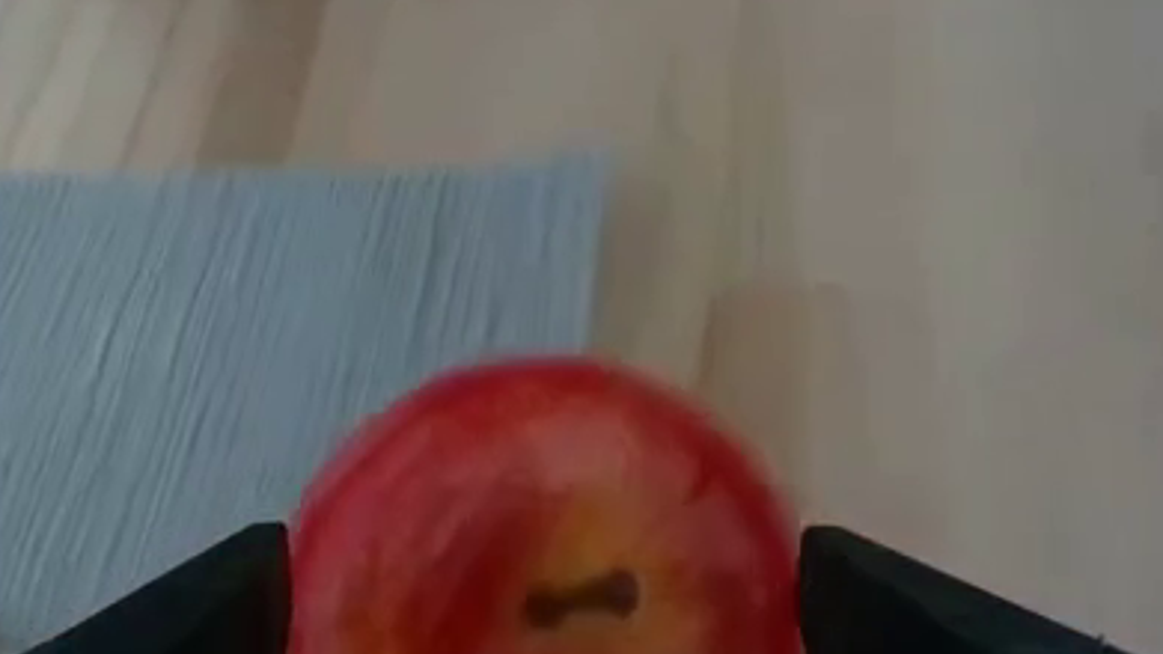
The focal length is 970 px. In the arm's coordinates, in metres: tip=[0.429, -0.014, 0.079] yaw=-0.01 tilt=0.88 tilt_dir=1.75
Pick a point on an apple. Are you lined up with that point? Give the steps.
Apple: at (545, 646)
Where the gripper would land if it went straight down: (575, 606)
Gap right in the image ≈ -0.004 m
Gap up in the image ≈ -0.004 m
Image right, in the arm's axes = (cos(yaw), sin(yaw)) = (cos(-0.01), sin(-0.01)) = (1.000, -0.010)
Image up, in the arm's axes = (-sin(yaw), cos(yaw)) = (0.010, 1.000)
Move = gap right × image right + gap up × image up = -0.004 × (1.000, -0.010) + (-0.004) × (0.010, 1.000) = (-0.004, -0.004) m
Target = tip + move = (0.429, -0.014) + (-0.004, -0.004) = (0.425, -0.018) m
Distance to move = √((-0.004)² + (-0.004)²) = 0.006 m
Lined up (within 0.02 m)? 0.006 < 0.02, so yes
